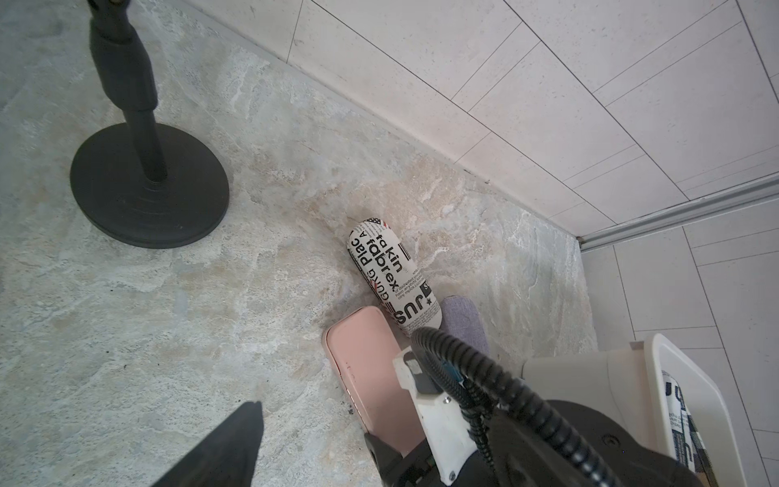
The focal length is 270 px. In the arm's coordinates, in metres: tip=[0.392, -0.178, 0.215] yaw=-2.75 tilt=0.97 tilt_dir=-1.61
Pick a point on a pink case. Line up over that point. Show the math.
Pink case: pixel (361, 345)
Spot straight below the gripper: (267, 384)
Offset right in the picture ≈ 0.082 m
Offset up in the picture ≈ 0.033 m
Picture right, in the arm's axes = (cos(yaw), sin(yaw)) = (cos(-2.75), sin(-2.75)) = (-0.924, -0.382)
Picture up, in the arm's axes = (-sin(yaw), cos(yaw)) = (0.382, -0.924)
Move = offset right × picture right + offset up × picture up = 0.082 × (-0.924, -0.382) + 0.033 × (0.382, -0.924) = (-0.063, -0.062) m
Goal = tip + move = (0.392, -0.178) + (-0.063, -0.062) = (0.329, -0.240) m
Distance to move = √((-0.063)² + (-0.062)²) = 0.088 m
Lined up before moving (within 0.02 m)? 0.088 ≥ 0.02, so no
